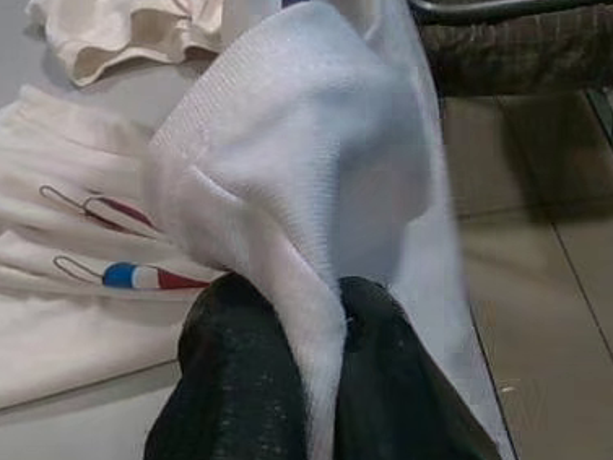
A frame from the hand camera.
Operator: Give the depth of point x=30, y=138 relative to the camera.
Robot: About 38.9 cm
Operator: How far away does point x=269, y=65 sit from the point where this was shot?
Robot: About 8.7 cm
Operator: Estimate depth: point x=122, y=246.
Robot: About 29.1 cm
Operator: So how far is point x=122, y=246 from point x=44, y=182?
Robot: About 6.5 cm
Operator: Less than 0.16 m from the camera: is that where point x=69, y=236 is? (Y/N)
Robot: N
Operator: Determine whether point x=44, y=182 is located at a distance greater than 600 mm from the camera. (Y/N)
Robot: N
